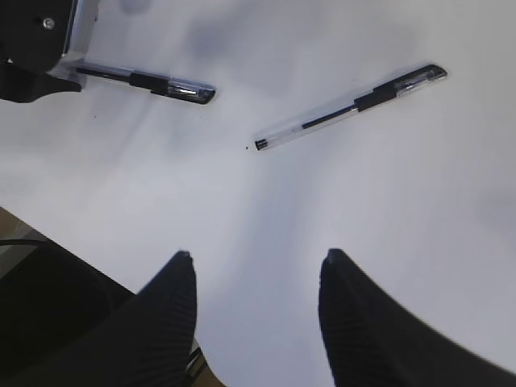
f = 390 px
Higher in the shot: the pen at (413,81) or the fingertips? the pen at (413,81)
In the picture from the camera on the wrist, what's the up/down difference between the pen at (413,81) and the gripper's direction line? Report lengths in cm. up by 1.7 cm
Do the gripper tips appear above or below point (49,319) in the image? above
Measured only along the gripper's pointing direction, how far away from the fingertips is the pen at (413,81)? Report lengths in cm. approx. 19.8 cm
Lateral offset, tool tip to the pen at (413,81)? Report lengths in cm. right by 12.1 cm
